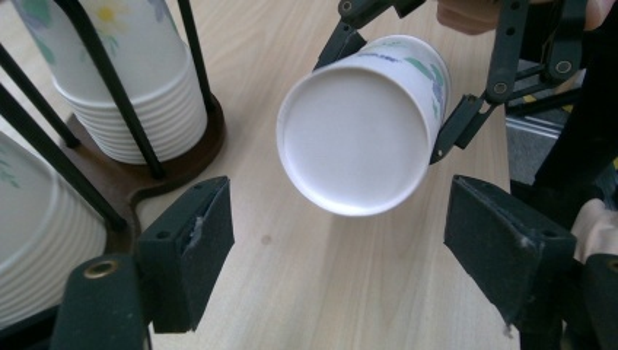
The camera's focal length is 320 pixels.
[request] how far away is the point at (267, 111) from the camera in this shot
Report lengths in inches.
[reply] approx. 10.0 inches
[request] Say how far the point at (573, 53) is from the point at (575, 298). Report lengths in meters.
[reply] approx. 0.110 meters
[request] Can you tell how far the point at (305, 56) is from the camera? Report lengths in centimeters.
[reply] approx. 30.1 centimeters
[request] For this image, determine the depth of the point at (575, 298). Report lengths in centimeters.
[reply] approx. 6.2 centimeters
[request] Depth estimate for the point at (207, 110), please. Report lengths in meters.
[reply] approx. 0.230 meters
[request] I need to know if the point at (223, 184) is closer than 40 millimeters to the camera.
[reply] no
